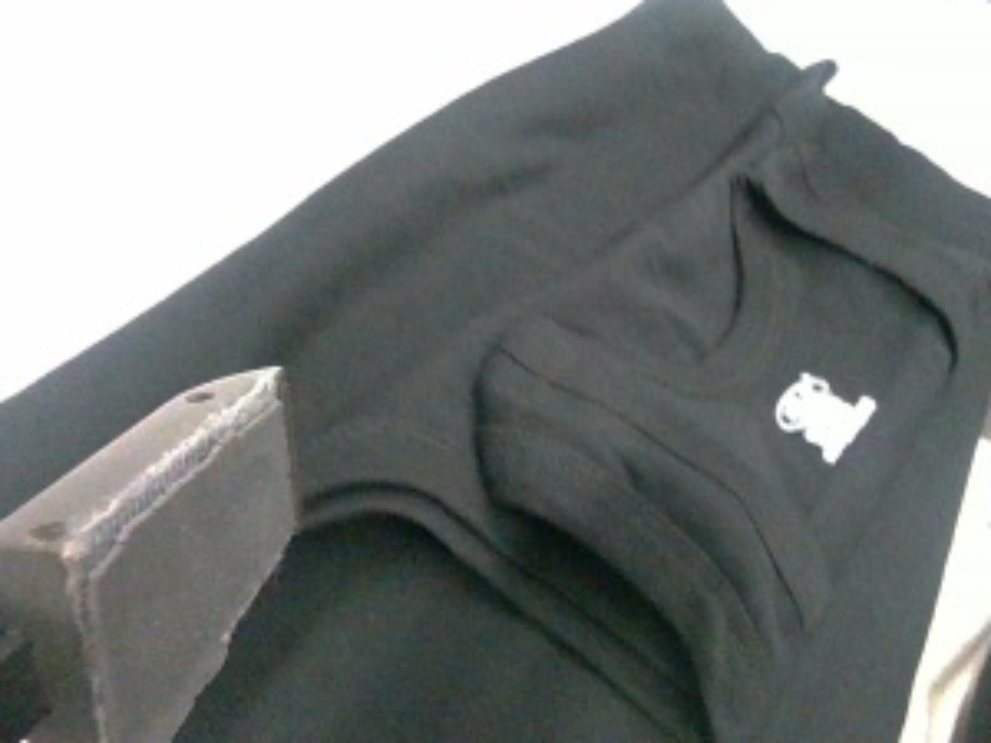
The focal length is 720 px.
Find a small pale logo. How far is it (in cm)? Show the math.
Pixel: (817, 414)
Opposite edges: (791, 388), (856, 434)
Span in the image = √((856 - 791)² + (434 - 388)²) = 80 px
True span ≈ 2.4 cm
Distance from the camera = focal length · true span / span in the image = 720 · 2.4 / 80 = 21.6 cm
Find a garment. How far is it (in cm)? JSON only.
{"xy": [592, 236], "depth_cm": 25.0}
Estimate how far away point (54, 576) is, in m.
0.053
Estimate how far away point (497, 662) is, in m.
0.168
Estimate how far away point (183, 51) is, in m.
0.245
